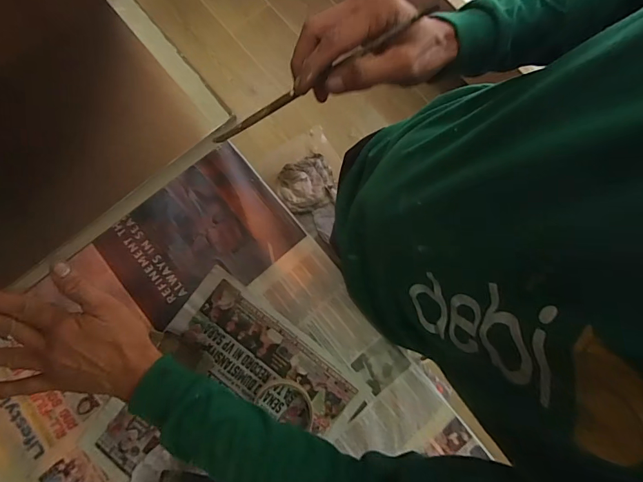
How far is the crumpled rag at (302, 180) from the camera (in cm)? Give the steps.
Edge pixels: (278, 194), (333, 172)
Physical span ≈ 16.7 cm
Span in the image = √((333 - 278)² + (194 - 172)²) = 59 px
Focal length ≈ 400 px
Distance from the camera = focal length · physical span / span in the image = 400 · 16.7 / 59 = 113.2 cm
